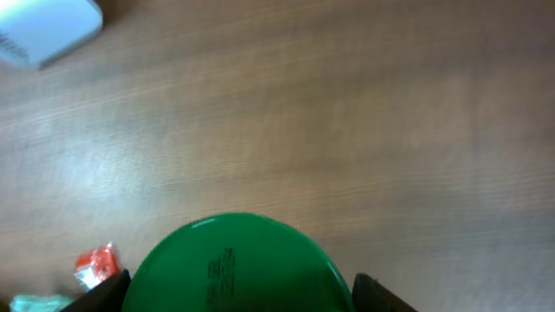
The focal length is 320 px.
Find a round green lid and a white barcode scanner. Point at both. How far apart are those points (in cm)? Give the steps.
Round green lid: at (239, 287), depth ≈ 7.9 cm
White barcode scanner: at (22, 30), depth ≈ 22.4 cm
Gap in the image plane ≈ 20.6 cm
Depth gap = 22.4 - 7.9 = 14.5 cm
Distance = sqrt(gap in the image plane^2 + depth gap^2) = sqrt(20.6^2 + 14.5^2) = 25.2 cm
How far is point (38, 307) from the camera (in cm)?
25.0
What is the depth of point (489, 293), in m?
0.221
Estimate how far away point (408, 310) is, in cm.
6.9
